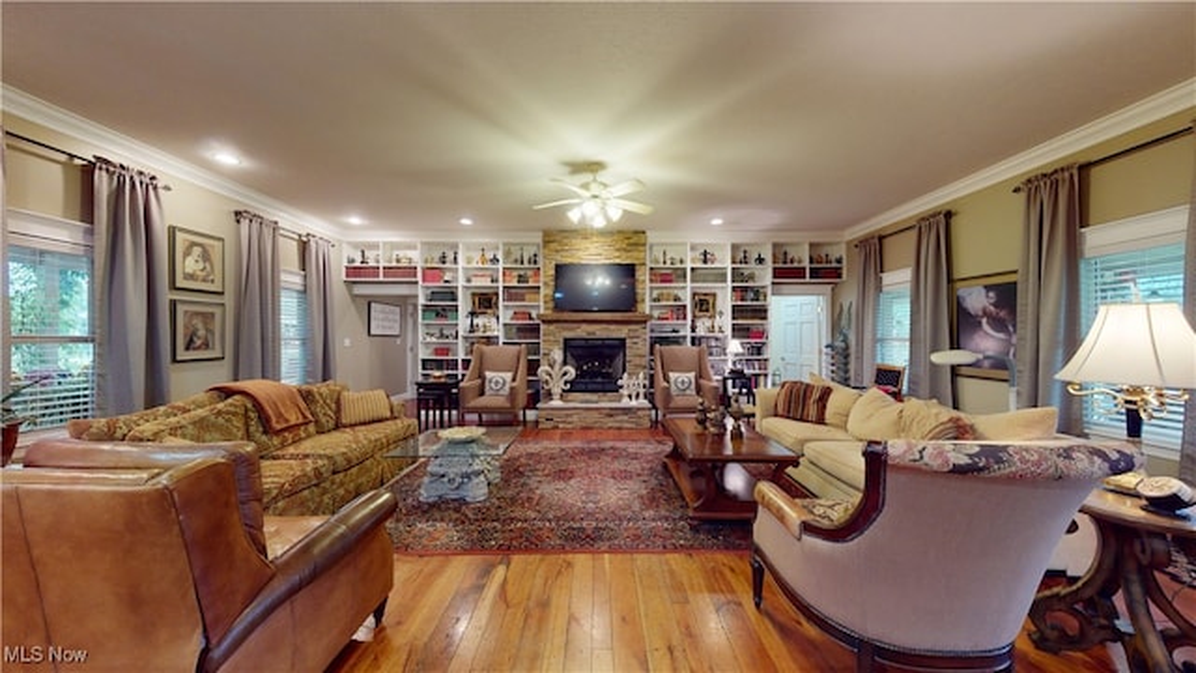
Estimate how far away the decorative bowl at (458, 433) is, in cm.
334.9
